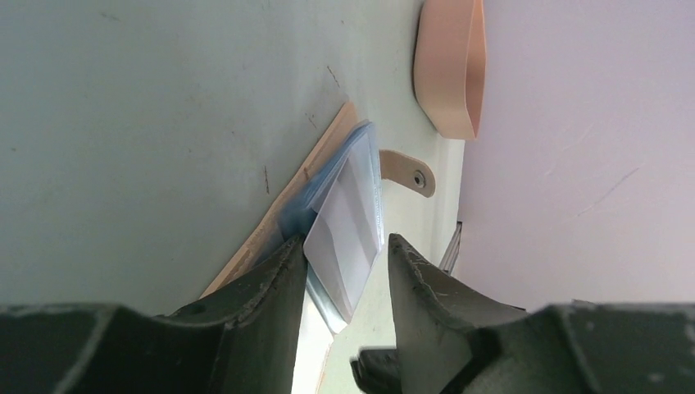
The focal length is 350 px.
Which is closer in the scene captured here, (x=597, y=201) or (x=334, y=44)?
(x=334, y=44)

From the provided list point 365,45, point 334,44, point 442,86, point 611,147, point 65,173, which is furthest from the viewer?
point 611,147

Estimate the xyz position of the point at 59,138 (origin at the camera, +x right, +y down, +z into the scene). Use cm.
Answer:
(-5.7, -1.2, 6.9)

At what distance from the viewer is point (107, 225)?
8.0cm

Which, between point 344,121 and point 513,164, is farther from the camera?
point 513,164

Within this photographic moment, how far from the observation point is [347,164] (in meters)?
0.168

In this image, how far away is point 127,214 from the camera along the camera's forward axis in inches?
3.29

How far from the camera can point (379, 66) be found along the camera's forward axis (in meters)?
0.222

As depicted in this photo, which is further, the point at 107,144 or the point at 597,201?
the point at 597,201

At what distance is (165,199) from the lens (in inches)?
3.66

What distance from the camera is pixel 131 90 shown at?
0.081m

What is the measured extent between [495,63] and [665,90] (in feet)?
0.922

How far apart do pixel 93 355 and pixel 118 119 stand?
0.211 ft

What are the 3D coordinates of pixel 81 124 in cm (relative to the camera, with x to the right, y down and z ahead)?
(-5.5, -1.5, 7.2)

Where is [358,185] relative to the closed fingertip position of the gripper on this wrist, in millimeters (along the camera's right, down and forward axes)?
(6, -24, 33)

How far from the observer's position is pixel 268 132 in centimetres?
12.9

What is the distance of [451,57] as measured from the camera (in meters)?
0.265

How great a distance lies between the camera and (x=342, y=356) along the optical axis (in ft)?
0.748

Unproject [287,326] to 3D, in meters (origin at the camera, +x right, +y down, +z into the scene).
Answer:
(-0.018, 0.037, 0.102)

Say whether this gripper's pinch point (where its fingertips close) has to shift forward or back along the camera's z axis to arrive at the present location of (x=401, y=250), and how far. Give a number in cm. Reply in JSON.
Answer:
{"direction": "back", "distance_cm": 3.1}

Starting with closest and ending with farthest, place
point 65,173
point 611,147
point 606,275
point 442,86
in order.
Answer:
point 65,173
point 442,86
point 611,147
point 606,275

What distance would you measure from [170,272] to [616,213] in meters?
0.810

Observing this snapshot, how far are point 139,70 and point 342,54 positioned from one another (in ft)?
0.363

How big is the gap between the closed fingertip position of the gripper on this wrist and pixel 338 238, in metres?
0.018

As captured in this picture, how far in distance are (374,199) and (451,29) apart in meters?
0.153

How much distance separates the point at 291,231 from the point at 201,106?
6.2 centimetres

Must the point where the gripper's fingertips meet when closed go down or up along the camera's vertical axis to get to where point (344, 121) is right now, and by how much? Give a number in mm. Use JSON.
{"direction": "up", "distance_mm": 58}
